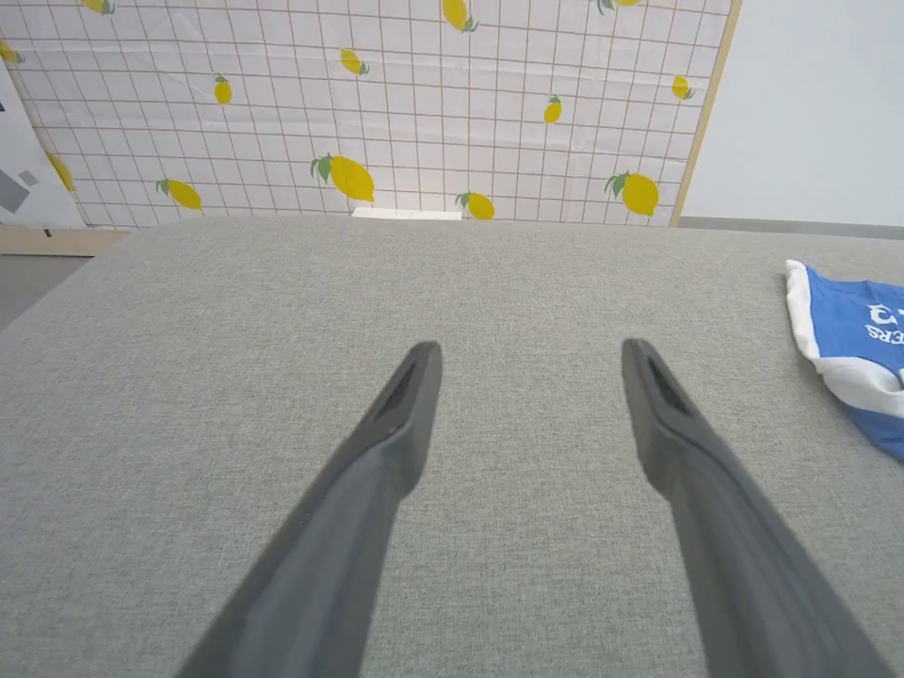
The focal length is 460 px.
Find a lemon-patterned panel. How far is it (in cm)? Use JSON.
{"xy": [335, 104], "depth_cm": 81.9}
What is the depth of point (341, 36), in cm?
75.6
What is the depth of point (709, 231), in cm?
47.6
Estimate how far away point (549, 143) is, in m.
0.888
